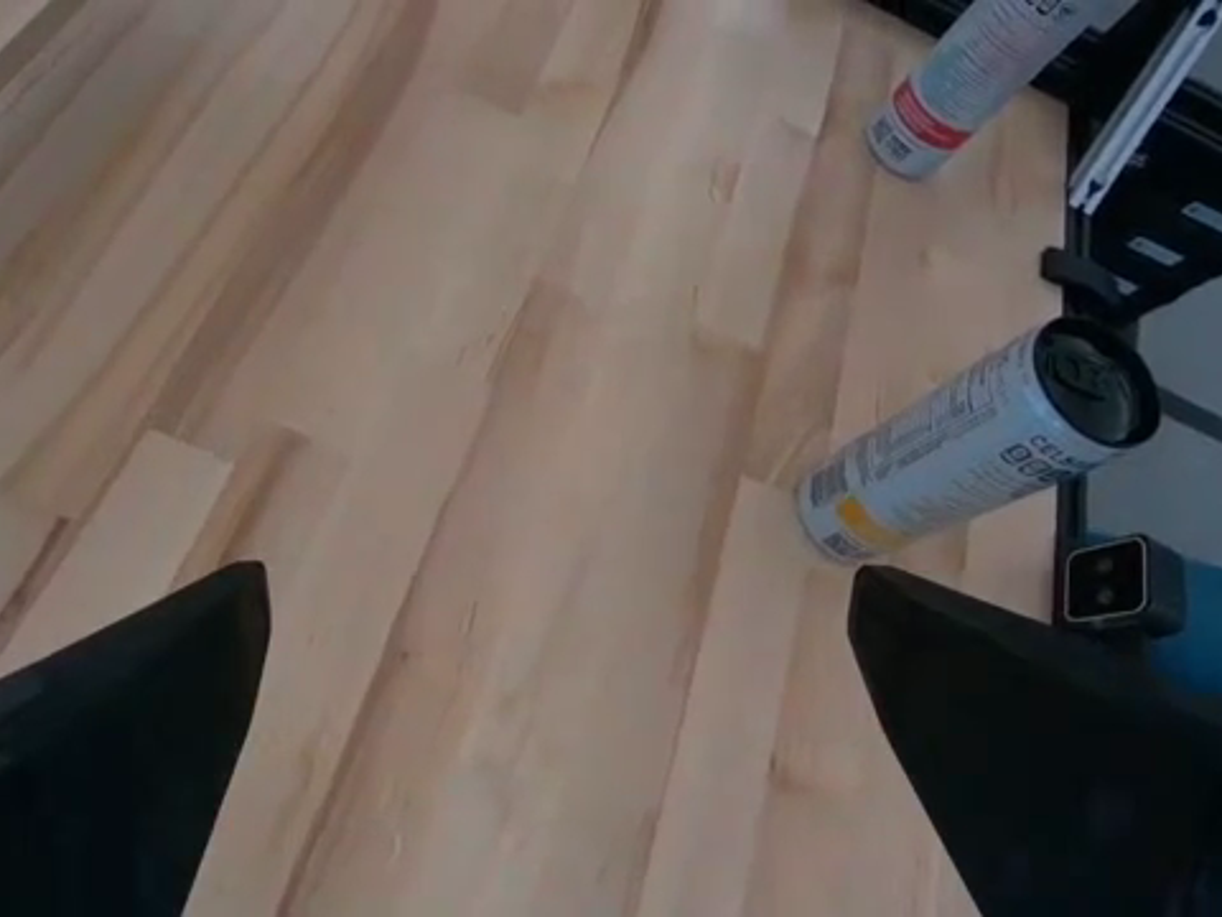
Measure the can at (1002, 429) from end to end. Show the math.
True size ≈ 15.9 cm
Edges: (804, 529), (1141, 360)
Apparent size = √((1141 − 804)² + (529 − 360)²) = 377 px
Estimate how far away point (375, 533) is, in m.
0.37
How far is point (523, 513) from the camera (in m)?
0.40
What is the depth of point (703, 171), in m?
0.51
